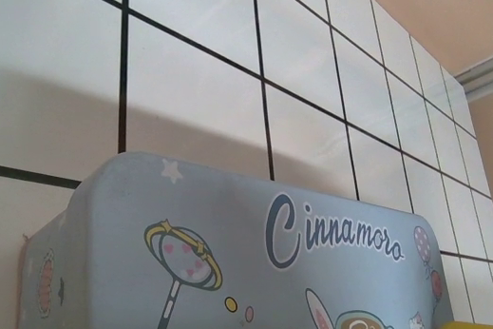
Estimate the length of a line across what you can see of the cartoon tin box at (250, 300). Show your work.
Physical size ≈ 17.3 cm
Opposite edges: (20, 300), (448, 300)
Size in pixels = 448 - 20 = 428 px
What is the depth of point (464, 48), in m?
0.58
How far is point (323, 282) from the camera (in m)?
0.11
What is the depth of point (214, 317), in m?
0.09
